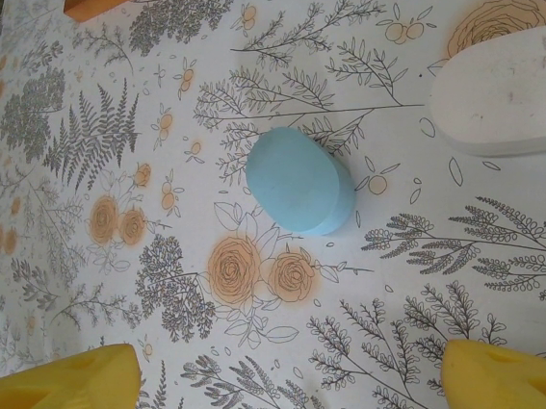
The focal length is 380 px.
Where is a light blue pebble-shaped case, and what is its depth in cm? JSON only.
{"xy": [297, 180], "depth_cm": 17.4}
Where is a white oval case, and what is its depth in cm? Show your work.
Location: (514, 89)
Edges: (505, 35), (523, 153)
Size in the image = √((523 - 505)² + (153 - 35)²) = 119 px
True size ≈ 4.3 cm
Distance from the camera = focal length · true size / size in the image = 380 · 4.3 / 119 = 13.7 cm
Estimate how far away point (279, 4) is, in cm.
23.0
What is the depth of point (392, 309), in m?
0.168
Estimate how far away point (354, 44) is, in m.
0.197
